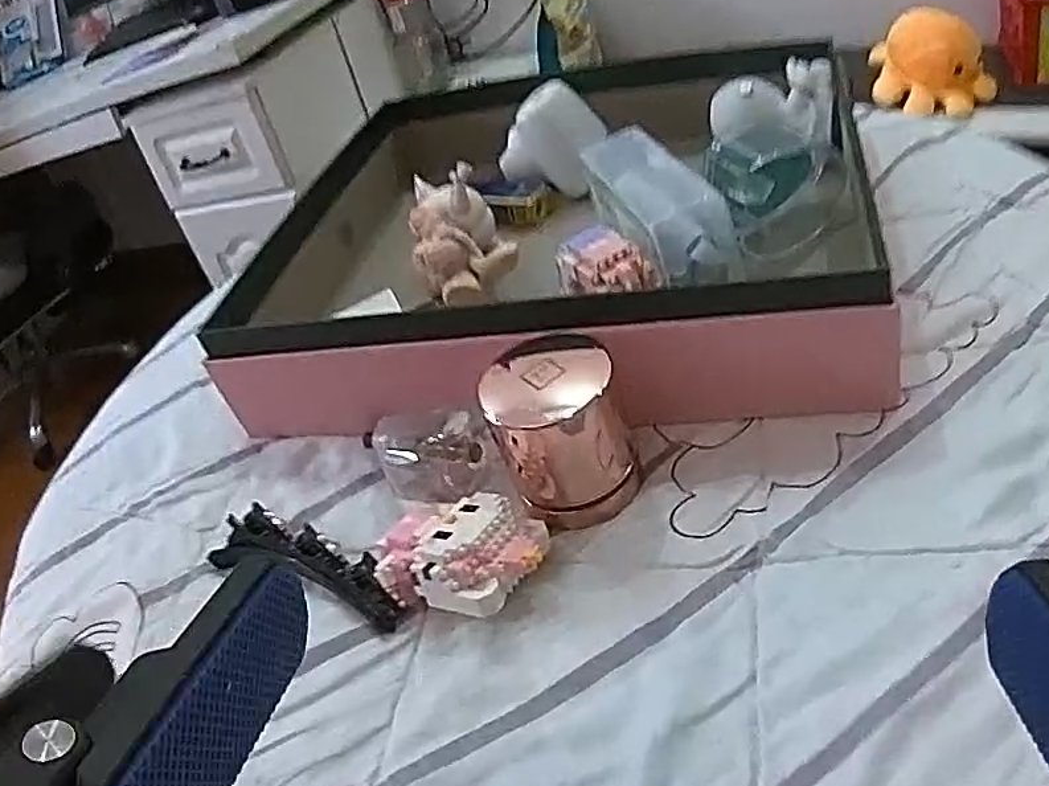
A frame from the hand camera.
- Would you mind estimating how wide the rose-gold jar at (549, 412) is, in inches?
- 1.5 inches
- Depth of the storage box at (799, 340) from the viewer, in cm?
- 26.9 centimeters
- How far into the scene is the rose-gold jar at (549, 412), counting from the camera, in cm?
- 24.7 centimeters
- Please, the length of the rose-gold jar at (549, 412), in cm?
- 6.5 centimeters
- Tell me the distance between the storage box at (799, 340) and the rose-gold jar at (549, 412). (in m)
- 0.086 meters
